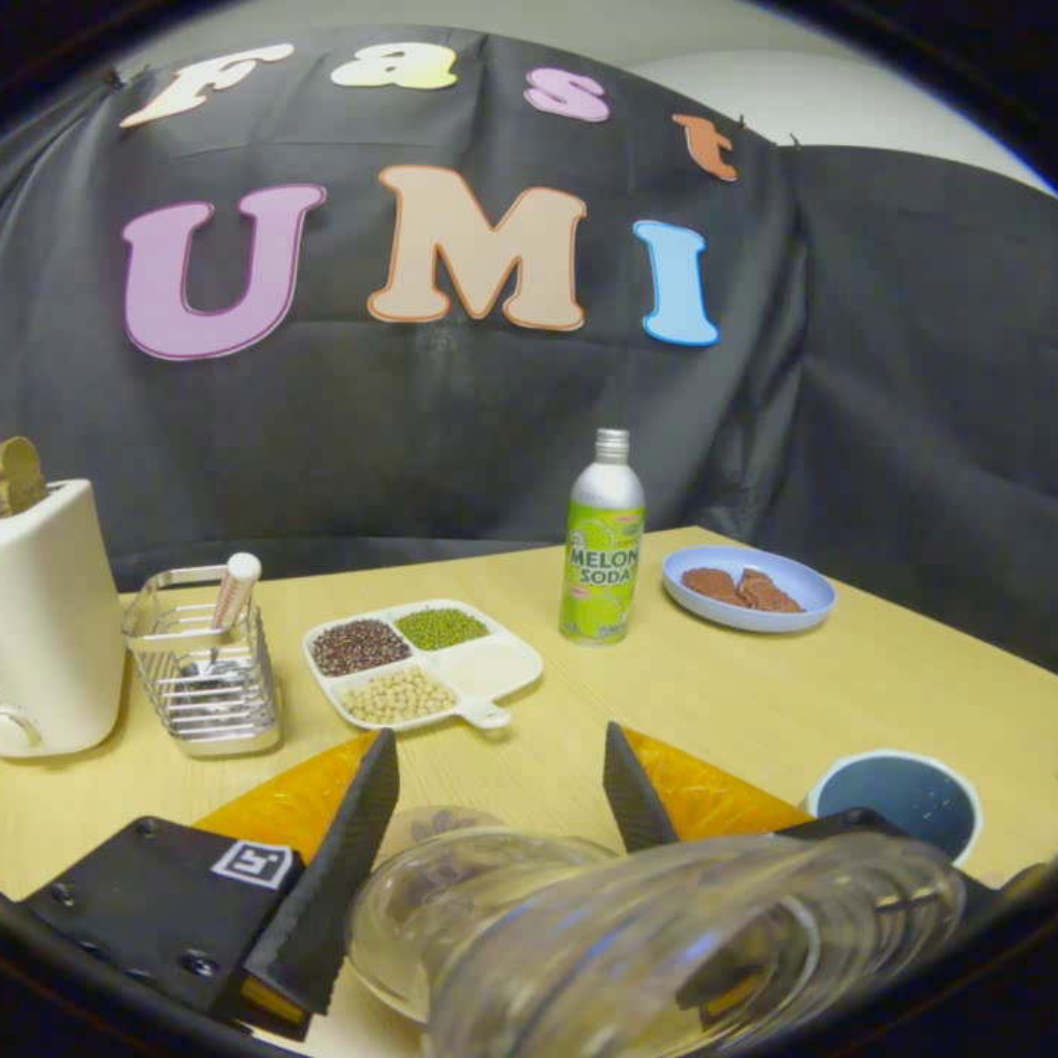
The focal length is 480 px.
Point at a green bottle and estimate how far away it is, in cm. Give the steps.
Position in the image: (606, 494)
Edge pixels: (567, 532), (639, 540)
Size in the image = √((639 - 567)² + (540 - 532)²) = 72 px
Actual size ≈ 5.4 cm
Depth = focal length × actual size / size in the image = 480 × 5.4 / 72 = 36.0 cm
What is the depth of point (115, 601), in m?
0.292
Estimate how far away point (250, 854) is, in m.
0.059
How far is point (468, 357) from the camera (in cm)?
62.6
